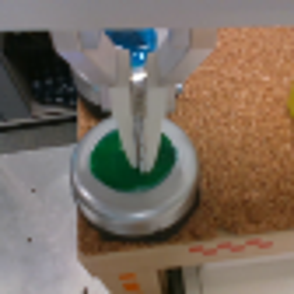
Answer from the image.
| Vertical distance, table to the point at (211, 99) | 0.0 centimeters. |
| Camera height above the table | 19.2 centimeters. |
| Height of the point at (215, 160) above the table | 0.0 centimeters. |
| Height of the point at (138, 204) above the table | 3.4 centimeters. |
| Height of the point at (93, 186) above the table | 3.6 centimeters. |
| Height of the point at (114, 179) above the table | 3.8 centimeters. |
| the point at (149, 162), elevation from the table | 4.5 centimeters. |
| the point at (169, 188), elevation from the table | 3.5 centimeters. |
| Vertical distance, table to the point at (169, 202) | 3.1 centimeters. |
